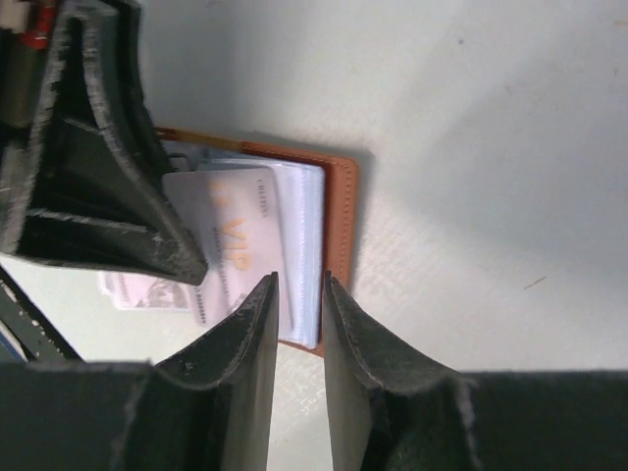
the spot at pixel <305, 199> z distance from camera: 7.3 in
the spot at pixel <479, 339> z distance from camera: 7.1 in
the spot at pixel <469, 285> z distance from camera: 6.9 in
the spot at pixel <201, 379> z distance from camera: 2.6 in
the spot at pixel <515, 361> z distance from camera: 6.9 in
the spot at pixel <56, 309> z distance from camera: 12.8 in
